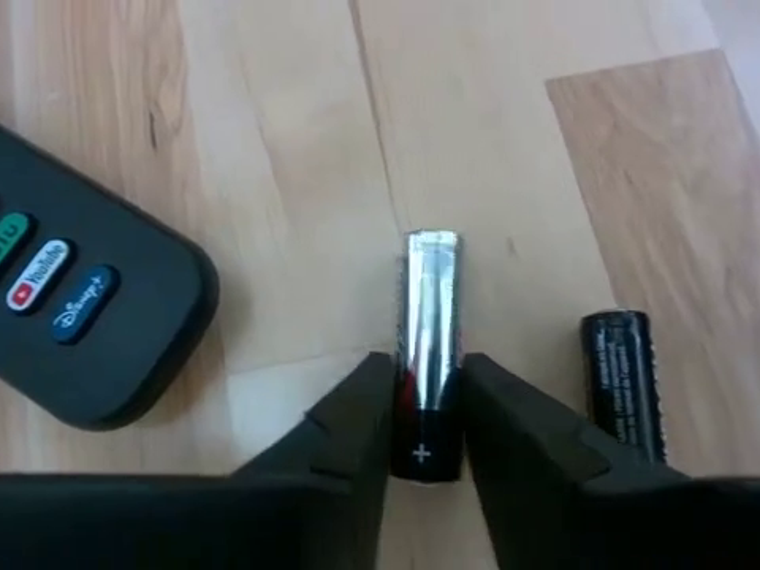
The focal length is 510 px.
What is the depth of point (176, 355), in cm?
9.4
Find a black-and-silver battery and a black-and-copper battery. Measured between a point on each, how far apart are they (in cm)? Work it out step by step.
Black-and-silver battery: pixel (428, 390), depth ≈ 9.3 cm
Black-and-copper battery: pixel (624, 409), depth ≈ 9.6 cm
Offset across the image ≈ 3.8 cm
Depth offset = 9.6 - 9.3 = 0.3 cm
Distance = √(offset across the image² + depth offset²) = √(3.8² + 0.3²) = 3.8 cm
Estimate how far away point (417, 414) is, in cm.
9.2
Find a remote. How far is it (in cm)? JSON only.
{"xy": [65, 290], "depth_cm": 9.2}
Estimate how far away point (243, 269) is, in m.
0.114
